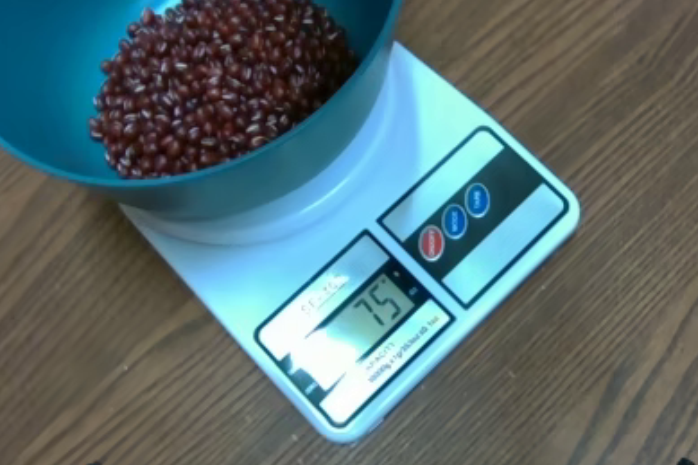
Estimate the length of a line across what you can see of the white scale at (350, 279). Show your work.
Actual size ~ 15.0 cm
Edge pixels: (232, 334), (474, 107)
Size in pixels = sqrt((474 - 232)**2 + (334 - 107)**2) = 332 px
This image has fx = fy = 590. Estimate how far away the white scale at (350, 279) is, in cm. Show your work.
Distance = focal length * actual size / size in pixels = 590 * 15.0 / 332 = 26.7 cm
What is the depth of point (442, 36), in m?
0.310
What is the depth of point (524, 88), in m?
0.296
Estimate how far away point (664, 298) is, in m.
0.257
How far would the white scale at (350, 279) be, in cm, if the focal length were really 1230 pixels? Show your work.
Distance = focal length * actual size / size in pixels = 1230 * 15.0 / 332 = 55.6 cm
